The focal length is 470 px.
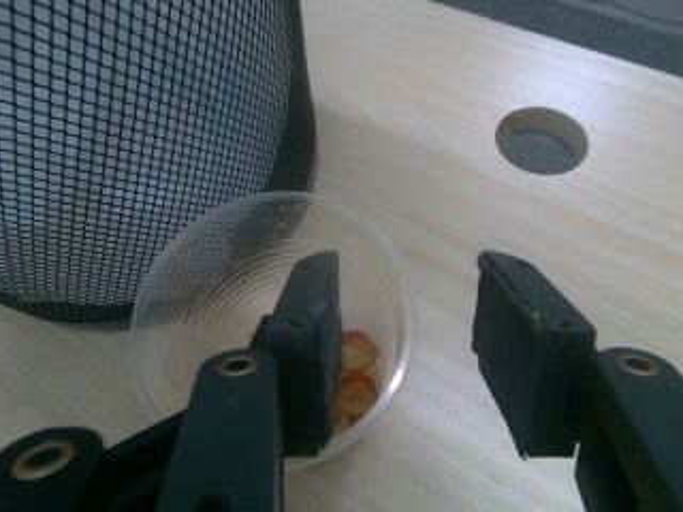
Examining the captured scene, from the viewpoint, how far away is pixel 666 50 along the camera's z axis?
114.8 centimetres

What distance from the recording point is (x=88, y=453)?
0.058 m

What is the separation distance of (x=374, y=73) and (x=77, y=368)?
0.739 feet

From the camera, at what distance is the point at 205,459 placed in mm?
53

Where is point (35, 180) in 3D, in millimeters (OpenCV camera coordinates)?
(-83, -21, 129)

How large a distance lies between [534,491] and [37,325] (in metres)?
0.233

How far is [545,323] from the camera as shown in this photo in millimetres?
71

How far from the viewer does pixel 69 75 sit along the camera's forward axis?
0.116 metres

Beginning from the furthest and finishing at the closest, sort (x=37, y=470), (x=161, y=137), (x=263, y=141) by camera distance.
(x=263, y=141), (x=161, y=137), (x=37, y=470)

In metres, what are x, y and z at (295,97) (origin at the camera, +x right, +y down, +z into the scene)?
(-0.019, -0.066, 0.194)

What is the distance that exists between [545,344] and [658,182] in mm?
210

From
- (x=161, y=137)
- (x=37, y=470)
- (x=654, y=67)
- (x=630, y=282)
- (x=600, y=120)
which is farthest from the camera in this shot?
(x=654, y=67)

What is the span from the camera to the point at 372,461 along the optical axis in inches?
7.22

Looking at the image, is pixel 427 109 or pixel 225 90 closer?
pixel 225 90

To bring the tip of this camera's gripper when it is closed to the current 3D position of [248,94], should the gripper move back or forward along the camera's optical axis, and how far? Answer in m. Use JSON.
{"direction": "forward", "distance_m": 0.049}

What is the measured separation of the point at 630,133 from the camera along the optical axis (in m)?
0.243

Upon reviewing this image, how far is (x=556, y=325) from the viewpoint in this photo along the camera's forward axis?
0.071 metres

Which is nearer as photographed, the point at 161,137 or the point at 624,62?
the point at 161,137

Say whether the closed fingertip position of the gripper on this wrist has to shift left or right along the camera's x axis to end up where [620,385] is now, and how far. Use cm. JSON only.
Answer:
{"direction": "right", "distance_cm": 2.3}

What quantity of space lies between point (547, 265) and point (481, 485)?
0.102 meters

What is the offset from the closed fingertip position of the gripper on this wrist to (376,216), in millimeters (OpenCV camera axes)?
(3, -27, 125)

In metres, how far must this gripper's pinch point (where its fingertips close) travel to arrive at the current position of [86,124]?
0.094

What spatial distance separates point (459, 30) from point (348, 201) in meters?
0.147

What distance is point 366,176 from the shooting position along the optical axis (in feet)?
0.815

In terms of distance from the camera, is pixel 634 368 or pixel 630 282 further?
pixel 630 282

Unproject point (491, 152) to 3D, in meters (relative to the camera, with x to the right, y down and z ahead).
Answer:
(0.081, -0.056, 0.247)

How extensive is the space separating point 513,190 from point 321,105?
122 mm
